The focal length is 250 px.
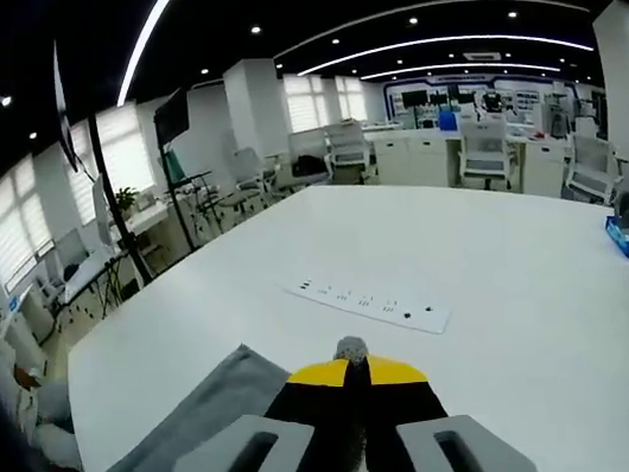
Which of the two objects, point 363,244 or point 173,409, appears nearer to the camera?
point 173,409

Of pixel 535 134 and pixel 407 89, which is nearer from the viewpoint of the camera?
pixel 535 134

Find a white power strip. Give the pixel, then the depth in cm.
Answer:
(367,305), 37.4 cm

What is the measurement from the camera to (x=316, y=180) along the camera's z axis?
8.388ft

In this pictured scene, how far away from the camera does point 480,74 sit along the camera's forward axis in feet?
14.42

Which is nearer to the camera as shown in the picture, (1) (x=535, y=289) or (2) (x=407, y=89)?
(1) (x=535, y=289)

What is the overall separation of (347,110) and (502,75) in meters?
4.39

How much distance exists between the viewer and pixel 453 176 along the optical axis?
90.74 inches

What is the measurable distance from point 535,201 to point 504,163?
1.70m

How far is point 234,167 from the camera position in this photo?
3469 millimetres

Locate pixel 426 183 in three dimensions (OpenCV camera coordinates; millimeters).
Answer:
(1145, -561, 2373)

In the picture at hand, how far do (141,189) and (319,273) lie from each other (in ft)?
15.24

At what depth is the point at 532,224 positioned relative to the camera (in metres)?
0.43

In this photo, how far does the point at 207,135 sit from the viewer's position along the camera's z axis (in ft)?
14.39

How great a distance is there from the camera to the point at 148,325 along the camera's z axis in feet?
1.47

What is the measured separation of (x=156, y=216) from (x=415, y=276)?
7.059 feet

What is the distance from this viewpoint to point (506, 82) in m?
4.05

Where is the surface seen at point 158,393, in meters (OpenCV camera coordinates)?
(-0.260, 0.240, 0.282)
